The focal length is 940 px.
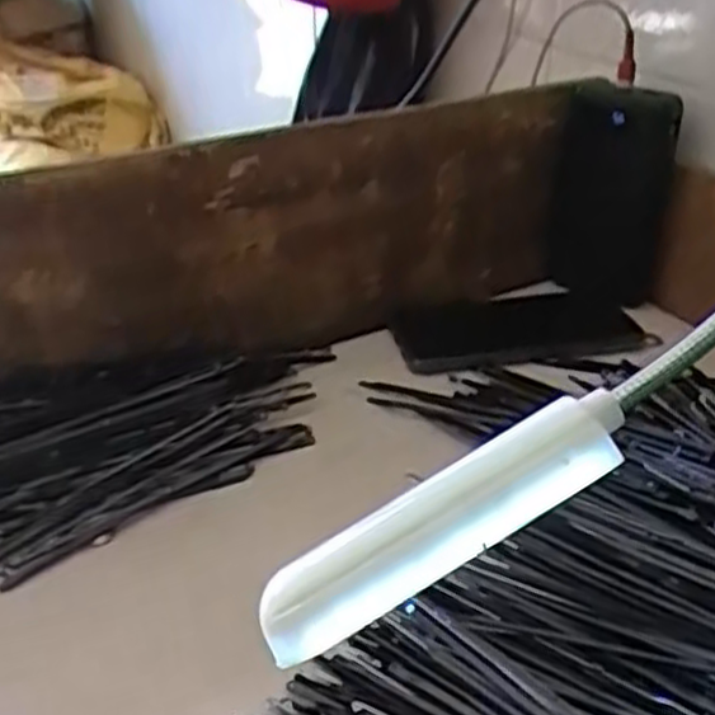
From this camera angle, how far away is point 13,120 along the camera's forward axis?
64.90 inches

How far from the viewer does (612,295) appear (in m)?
0.722

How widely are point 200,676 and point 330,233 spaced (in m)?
0.313

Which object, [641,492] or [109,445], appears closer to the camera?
[641,492]

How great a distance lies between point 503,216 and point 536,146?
0.055 meters

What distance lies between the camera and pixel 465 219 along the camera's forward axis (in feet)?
2.236

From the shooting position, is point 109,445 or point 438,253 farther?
point 438,253

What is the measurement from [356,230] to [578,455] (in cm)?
45.9

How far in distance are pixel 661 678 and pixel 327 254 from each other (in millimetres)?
356

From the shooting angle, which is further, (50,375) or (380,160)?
(380,160)

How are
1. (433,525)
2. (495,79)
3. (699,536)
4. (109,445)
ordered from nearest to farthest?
(433,525), (699,536), (109,445), (495,79)

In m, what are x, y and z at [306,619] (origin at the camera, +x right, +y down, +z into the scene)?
(-0.010, 0.053, 0.190)

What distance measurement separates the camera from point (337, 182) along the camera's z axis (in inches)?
24.13

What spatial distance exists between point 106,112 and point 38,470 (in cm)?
116.7

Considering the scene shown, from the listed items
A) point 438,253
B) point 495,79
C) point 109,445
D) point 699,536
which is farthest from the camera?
point 495,79

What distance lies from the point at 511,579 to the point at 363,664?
3.14 inches

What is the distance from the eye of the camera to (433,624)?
408 mm

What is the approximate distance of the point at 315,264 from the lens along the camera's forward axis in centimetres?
63.9

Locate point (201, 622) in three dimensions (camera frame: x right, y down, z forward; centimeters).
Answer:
(-7.4, 12.6, 44.7)

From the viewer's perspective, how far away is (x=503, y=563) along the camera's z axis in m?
0.438

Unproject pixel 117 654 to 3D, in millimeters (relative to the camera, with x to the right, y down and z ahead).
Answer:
(-111, 137, 433)

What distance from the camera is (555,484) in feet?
0.641

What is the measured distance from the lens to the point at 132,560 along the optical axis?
478mm
